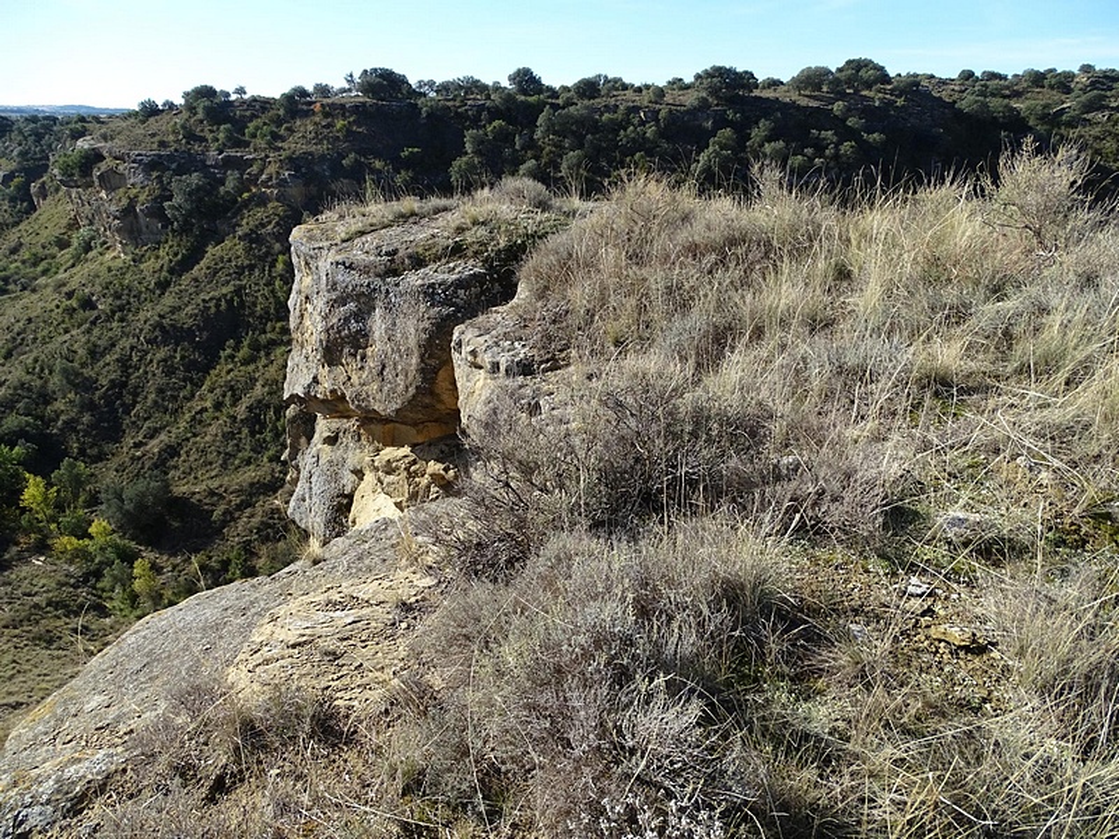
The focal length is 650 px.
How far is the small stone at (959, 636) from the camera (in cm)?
190.4
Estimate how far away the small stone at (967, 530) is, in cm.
225.0
